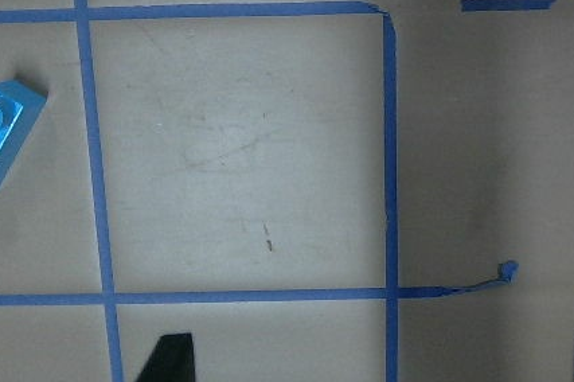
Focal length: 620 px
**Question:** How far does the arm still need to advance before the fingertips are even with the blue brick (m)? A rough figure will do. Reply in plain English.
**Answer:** The axial distance from the jaws to the blue brick is 0.29 meters.

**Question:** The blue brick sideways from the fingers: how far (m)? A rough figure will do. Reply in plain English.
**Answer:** The side offset from the fingertips to the blue brick works out to 0.26 meters left.

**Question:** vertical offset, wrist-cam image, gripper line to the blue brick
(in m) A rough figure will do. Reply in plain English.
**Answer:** In the tool frame, the blue brick's up/down displacement from the approach line is 0.02 meters up.

